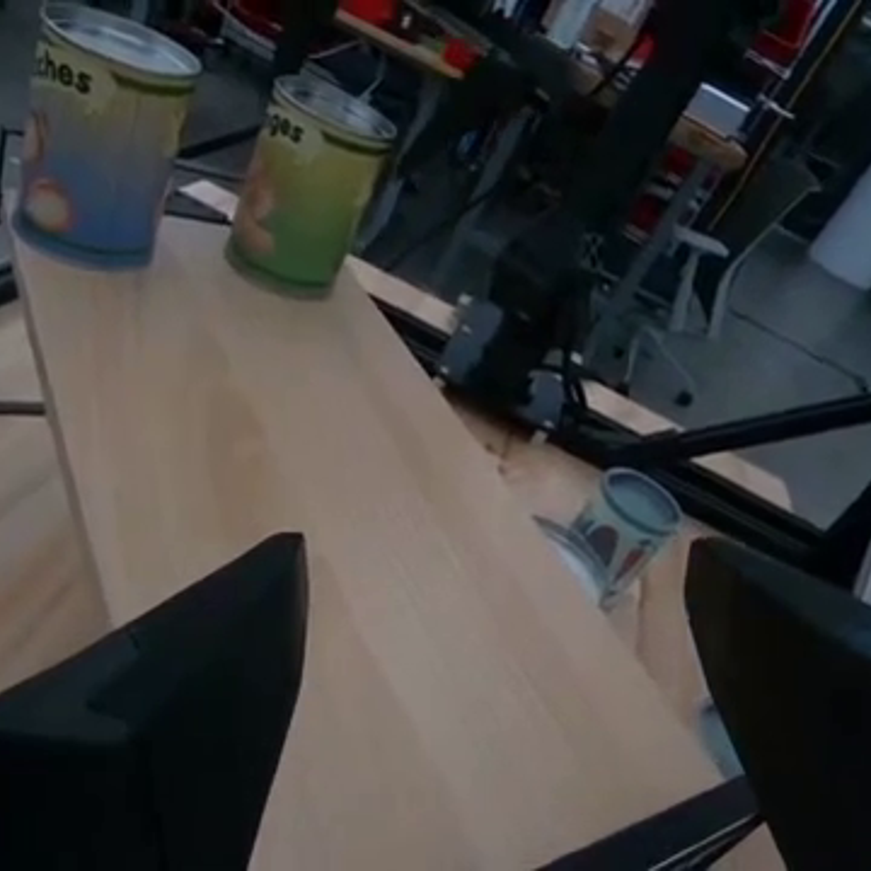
> how far ahead along the gripper direction is the can at pixel 114,76
Use centimeters. Answer in JSON.
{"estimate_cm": 25.8}
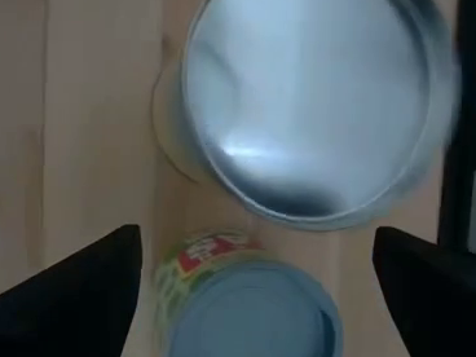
> how far ahead along the gripper direction is the can at pixel 247,320
Use centimeters. Answer in JSON.
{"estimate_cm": 1.5}
